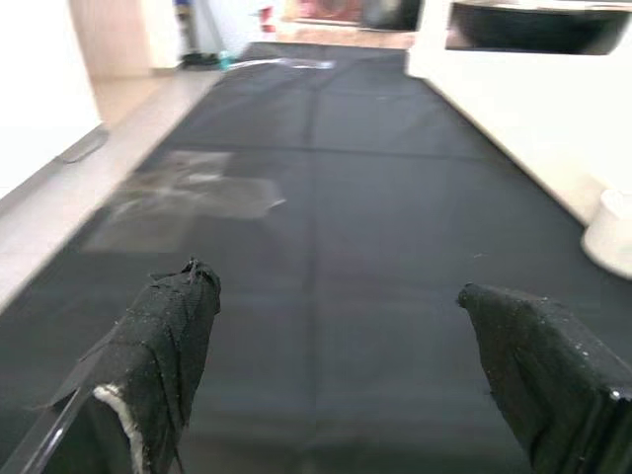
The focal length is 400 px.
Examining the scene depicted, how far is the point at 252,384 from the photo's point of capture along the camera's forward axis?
19.3cm

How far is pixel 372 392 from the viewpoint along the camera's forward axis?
0.633 ft

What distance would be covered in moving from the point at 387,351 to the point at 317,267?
76 mm

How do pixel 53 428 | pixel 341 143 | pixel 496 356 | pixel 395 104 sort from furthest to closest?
pixel 395 104, pixel 341 143, pixel 496 356, pixel 53 428

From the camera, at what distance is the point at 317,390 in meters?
0.19

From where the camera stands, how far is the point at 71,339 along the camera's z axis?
20.9 centimetres

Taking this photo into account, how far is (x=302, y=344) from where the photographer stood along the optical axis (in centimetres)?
21.4

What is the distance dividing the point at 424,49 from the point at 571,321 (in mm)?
652

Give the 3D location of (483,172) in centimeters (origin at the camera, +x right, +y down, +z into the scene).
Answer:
(16.2, -6.3, 39.1)

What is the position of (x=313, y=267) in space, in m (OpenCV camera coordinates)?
(-0.003, 0.020, 0.265)

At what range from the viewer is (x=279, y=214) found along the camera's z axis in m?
0.31

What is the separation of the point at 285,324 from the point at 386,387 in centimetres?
6.4

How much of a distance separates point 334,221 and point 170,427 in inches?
9.69

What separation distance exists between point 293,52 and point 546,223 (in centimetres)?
63.5

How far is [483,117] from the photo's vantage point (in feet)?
1.55

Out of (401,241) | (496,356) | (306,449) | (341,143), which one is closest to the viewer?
(496,356)

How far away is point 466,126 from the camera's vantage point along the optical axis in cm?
49.1

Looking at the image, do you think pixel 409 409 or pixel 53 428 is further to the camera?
pixel 409 409

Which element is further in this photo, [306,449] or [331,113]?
[331,113]

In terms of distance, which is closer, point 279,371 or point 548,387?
point 548,387

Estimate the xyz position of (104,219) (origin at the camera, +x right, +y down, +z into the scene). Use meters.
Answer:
(-0.160, -0.013, 0.297)

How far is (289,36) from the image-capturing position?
1053 millimetres
